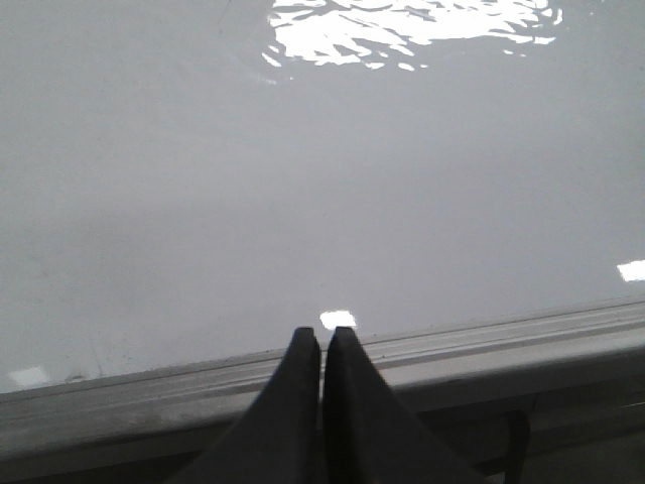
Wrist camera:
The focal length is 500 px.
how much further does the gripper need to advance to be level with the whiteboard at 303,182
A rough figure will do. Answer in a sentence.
That'd be 7 cm.
